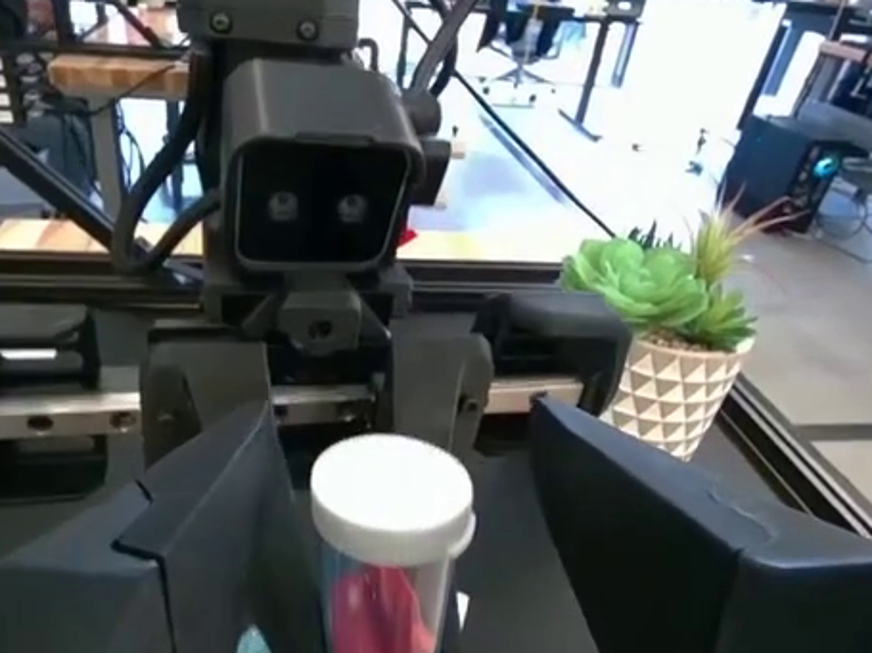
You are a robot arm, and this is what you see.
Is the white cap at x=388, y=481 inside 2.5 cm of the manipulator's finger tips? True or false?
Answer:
True.
